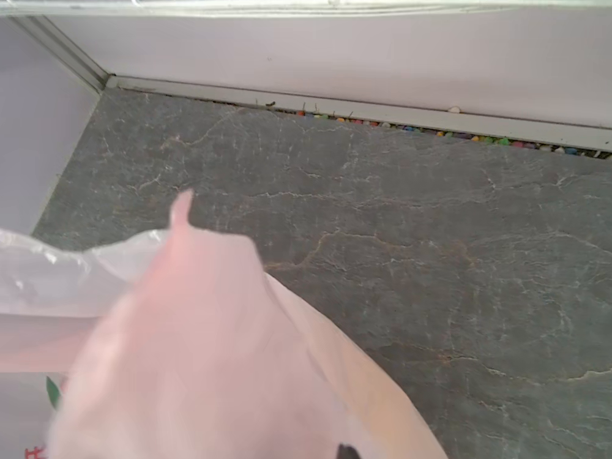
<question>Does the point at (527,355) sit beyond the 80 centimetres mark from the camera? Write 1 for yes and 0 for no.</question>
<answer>0</answer>
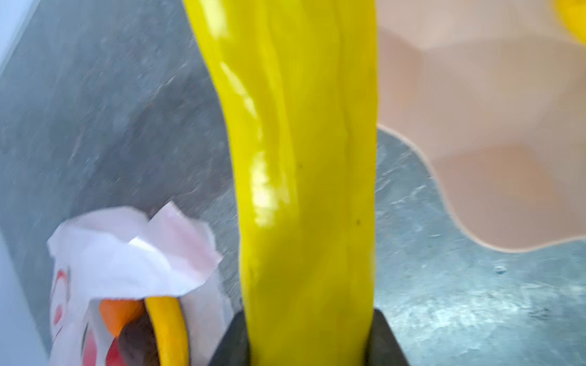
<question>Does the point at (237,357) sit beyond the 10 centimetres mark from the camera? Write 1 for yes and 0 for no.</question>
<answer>0</answer>
